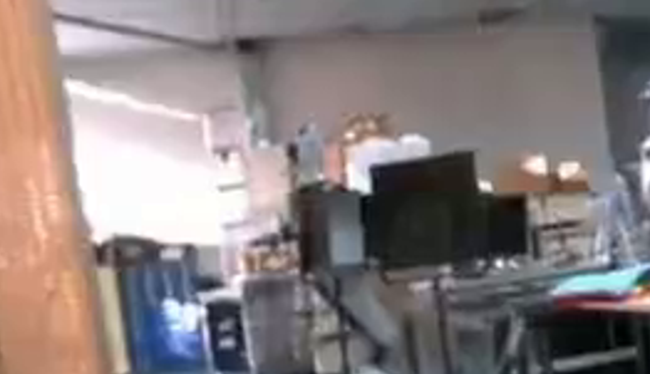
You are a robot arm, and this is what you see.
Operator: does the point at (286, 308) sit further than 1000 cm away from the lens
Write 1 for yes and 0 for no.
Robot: 0
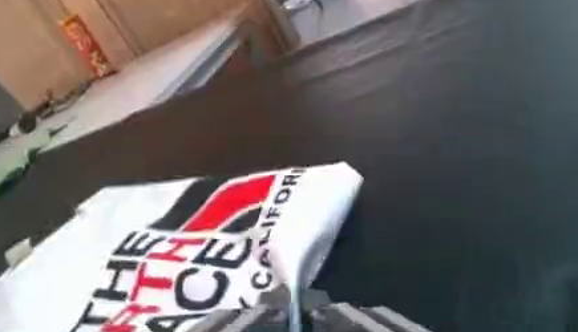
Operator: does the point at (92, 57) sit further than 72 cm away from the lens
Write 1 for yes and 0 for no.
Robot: 1
